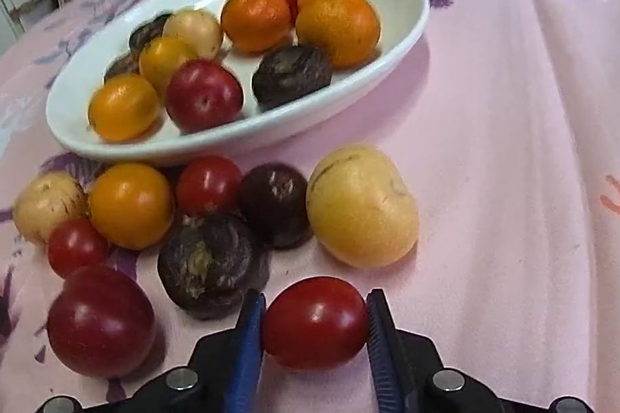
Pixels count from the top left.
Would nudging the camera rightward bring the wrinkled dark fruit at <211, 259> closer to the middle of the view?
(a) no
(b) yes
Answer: (a)
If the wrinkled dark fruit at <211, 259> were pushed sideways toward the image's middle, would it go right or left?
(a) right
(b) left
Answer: (a)
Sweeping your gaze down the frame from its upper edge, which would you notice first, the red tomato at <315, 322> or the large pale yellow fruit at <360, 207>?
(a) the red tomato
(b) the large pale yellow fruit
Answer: (b)
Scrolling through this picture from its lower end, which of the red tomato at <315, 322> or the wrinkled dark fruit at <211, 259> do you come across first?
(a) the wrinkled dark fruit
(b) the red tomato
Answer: (b)
